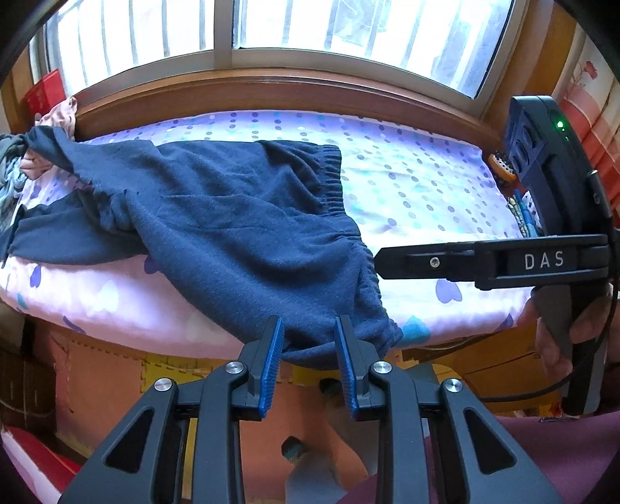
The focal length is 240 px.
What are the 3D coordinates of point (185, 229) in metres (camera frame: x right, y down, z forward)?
(-0.110, -0.028, 0.189)

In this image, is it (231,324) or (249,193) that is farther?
(249,193)

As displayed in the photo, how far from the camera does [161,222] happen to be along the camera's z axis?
17.7cm

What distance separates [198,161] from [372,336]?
0.785 feet

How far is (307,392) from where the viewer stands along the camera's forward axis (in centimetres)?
87.3

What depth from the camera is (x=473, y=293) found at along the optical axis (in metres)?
0.246

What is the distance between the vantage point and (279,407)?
82.9cm

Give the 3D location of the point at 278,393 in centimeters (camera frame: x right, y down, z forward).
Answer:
(-12.7, 53.5, 85.7)

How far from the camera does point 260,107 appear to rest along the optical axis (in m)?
0.396

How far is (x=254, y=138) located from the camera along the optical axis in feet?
1.135

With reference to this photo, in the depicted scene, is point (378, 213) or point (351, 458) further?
point (351, 458)

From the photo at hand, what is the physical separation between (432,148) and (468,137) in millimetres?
157

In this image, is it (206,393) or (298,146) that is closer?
(206,393)

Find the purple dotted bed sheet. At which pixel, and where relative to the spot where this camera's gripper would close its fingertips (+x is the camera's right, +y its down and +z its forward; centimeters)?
(407, 186), offset (15.1, -15.1, 20.6)

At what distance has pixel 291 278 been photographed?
199 mm

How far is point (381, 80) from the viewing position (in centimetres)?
42.4

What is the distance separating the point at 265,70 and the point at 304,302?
467mm

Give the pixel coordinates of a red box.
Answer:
(43,89)

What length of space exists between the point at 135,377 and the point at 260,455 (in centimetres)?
61.6
